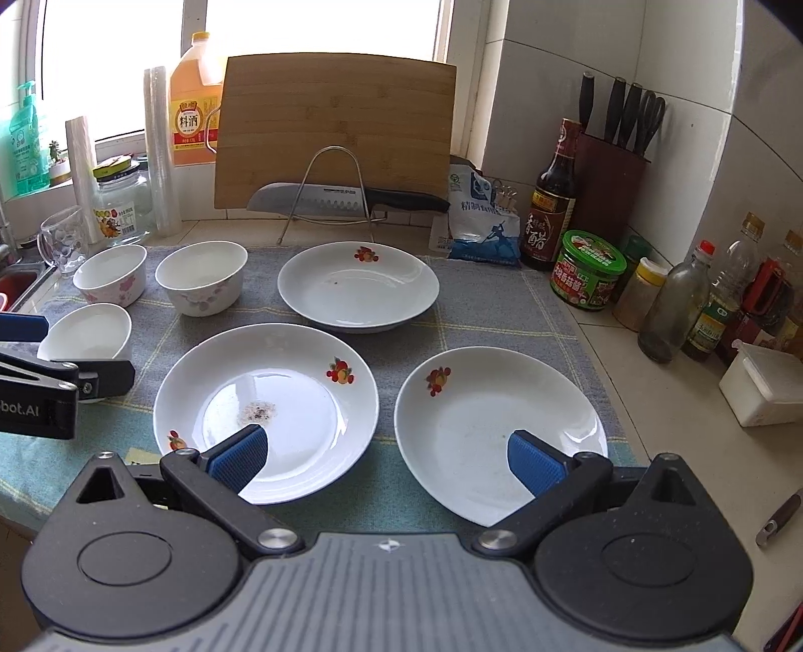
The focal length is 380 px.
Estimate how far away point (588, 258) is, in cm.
44.5
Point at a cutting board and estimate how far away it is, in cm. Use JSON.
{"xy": [285, 105], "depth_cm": 45.6}
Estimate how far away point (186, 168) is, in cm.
53.3
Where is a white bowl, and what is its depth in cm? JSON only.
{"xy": [199, 277], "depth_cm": 41.6}
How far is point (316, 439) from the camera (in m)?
0.28
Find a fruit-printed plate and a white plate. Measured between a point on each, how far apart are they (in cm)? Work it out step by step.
Fruit-printed plate: at (344, 286), depth ~ 45.1 cm
White plate: at (266, 374), depth ~ 32.7 cm
Offset in the image plane ~ 11.4 cm
Depth offset = 45.1 - 32.7 = 12.4 cm
Total distance = sqrt(offset in the image plane**2 + depth offset**2) = sqrt(11.4**2 + 12.4**2) = 16.8 cm
